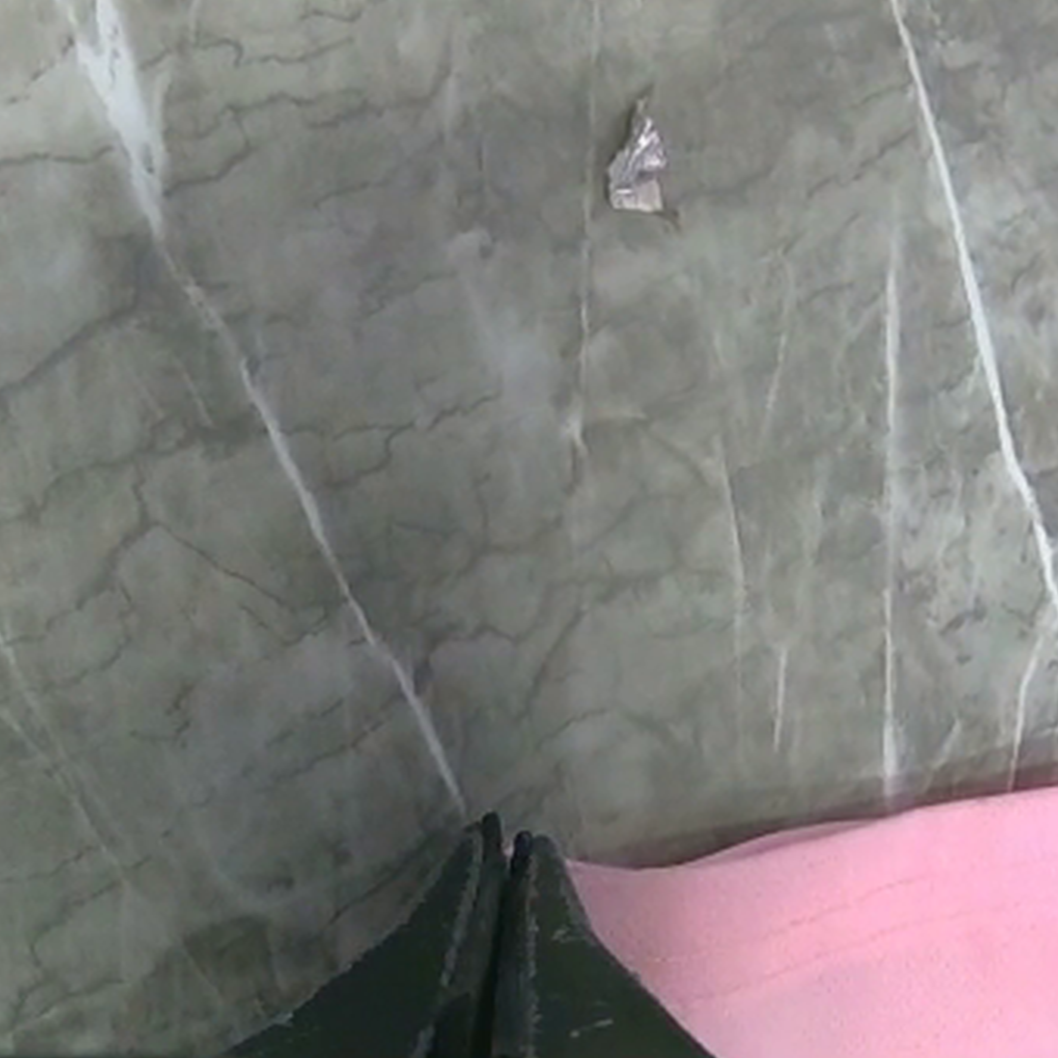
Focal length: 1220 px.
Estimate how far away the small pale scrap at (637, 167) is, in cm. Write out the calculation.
Real size ≈ 1.3 cm
Edge pixels: (634, 209), (642, 100)
Size in the image = √((642 − 634)² + (209 − 100)²) = 109 px
Distance = focal length × real size / size in the image = 1220 × 1.3 / 109 = 14.6 cm
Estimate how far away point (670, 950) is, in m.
0.165
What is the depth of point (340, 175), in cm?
13.4
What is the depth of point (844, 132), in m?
0.159
